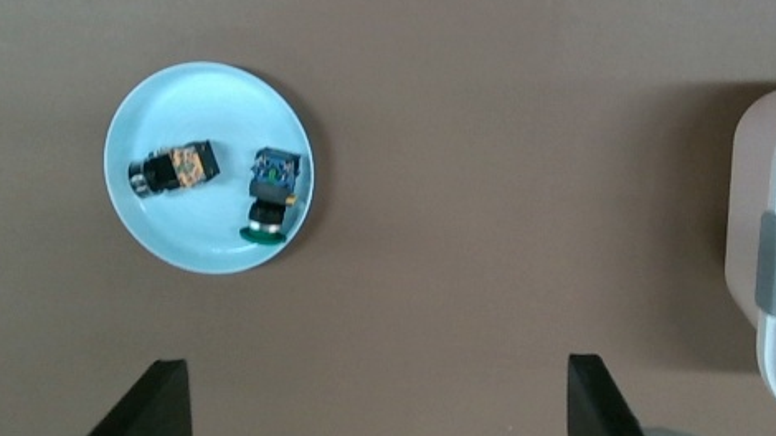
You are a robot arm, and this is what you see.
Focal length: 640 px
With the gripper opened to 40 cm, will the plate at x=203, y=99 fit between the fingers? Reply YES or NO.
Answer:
YES
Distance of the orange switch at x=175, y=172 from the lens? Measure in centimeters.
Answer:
roughly 53.6 cm
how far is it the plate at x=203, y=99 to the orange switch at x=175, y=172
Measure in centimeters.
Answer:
roughly 6.6 cm
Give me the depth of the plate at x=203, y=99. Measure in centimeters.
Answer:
roughly 55.2 cm
